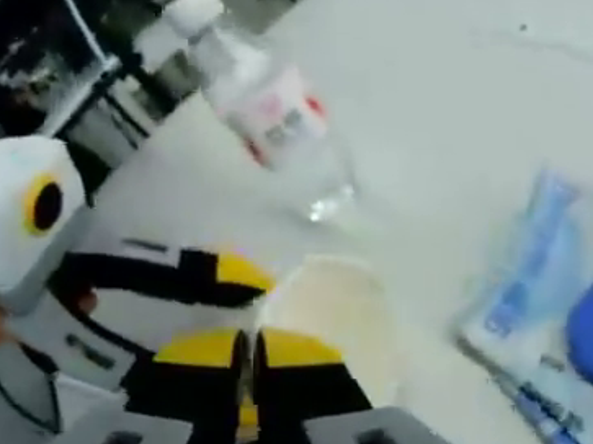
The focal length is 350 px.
Let me know the depth of the spot at pixel (x=479, y=79). In centimetres, please. Format: JSON
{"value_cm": 25.4}

Let me know the depth of the spot at pixel (x=185, y=301). In centimetres, please. Format: JSON
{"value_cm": 19.2}

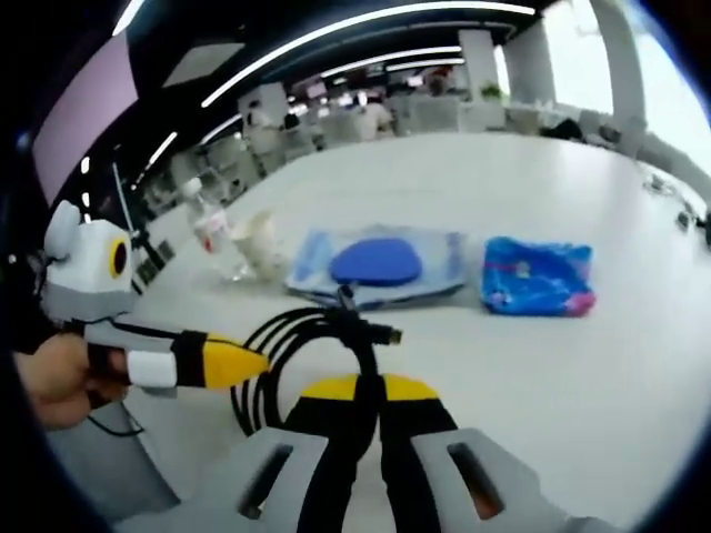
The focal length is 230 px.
Let me know the depth of the spot at pixel (x=517, y=329). In centimetres, please. Format: JSON
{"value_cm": 17.2}

Let me know the depth of the spot at pixel (x=392, y=358). In centimetres, please. Format: JSON
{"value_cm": 18.7}

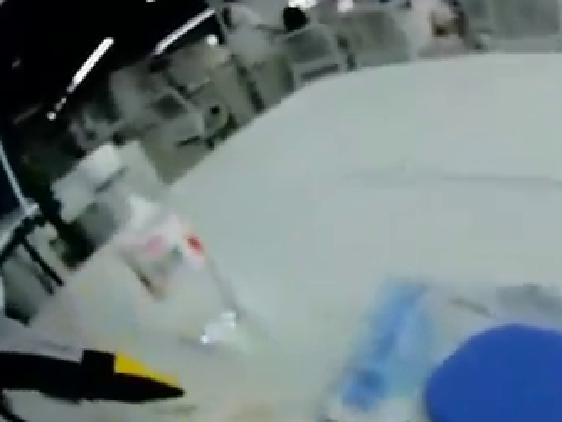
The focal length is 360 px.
Let me know the depth of the spot at pixel (x=286, y=42). In centimetres, please. Format: JSON
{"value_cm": 288.6}

Let me know the depth of the spot at pixel (x=456, y=14). In centimetres, please. Format: JSON
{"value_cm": 218.1}

